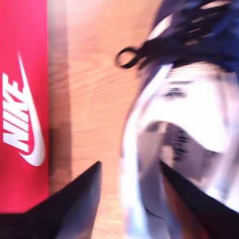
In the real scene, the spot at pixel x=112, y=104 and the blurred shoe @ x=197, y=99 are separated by 123 mm, point to point.
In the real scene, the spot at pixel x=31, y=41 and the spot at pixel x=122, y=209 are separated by 207 mm, point to point.
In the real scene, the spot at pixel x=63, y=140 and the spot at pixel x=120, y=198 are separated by 94 mm, point to point.
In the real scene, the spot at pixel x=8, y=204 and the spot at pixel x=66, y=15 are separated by 226 mm, point to point.
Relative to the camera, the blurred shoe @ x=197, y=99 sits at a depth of 151 mm.
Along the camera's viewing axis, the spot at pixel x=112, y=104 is 258 mm out.
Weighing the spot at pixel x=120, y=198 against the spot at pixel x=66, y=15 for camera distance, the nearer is the spot at pixel x=120, y=198.
